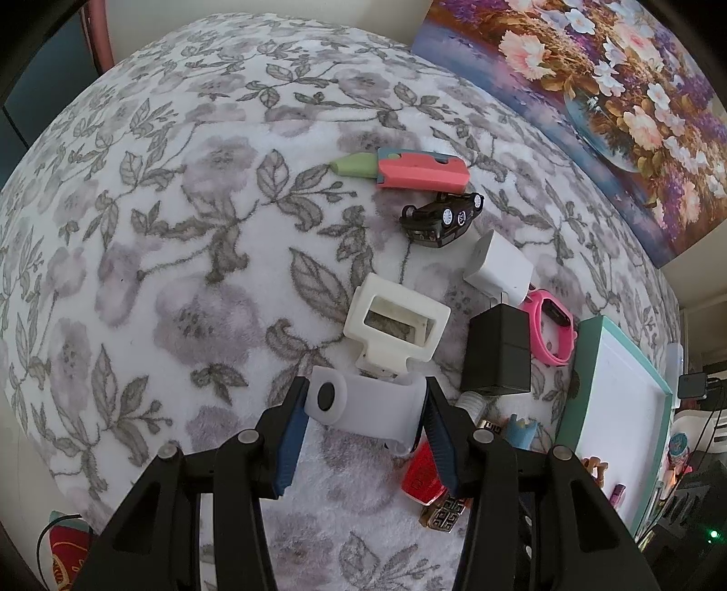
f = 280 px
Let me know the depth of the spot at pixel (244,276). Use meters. 0.159 meters
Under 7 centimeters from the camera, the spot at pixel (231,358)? no
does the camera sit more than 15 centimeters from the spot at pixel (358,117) yes
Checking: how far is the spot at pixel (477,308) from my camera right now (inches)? 7.3 inches
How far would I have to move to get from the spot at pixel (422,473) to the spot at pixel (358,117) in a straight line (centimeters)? 28.0 centimeters
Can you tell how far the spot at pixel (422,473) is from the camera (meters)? 0.138 meters
